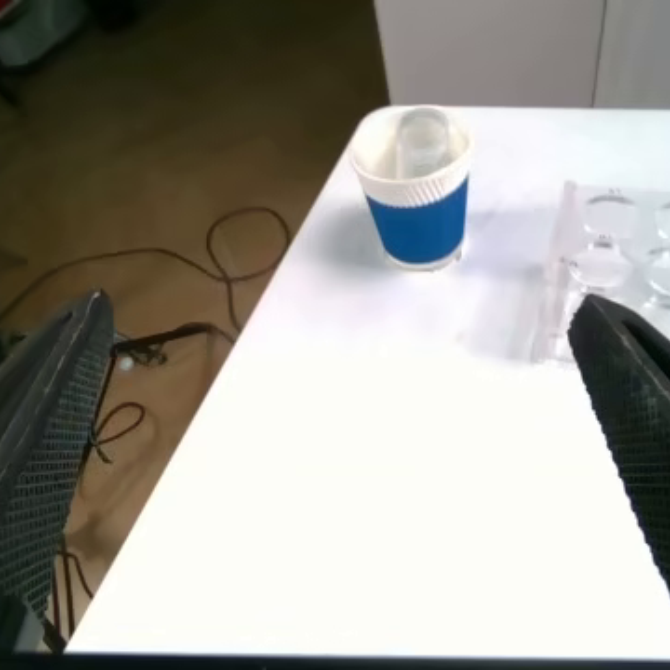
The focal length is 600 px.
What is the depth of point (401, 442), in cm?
36.1
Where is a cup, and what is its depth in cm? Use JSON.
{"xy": [410, 146], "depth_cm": 39.6}
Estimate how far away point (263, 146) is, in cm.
194.6
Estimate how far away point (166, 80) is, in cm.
238.0
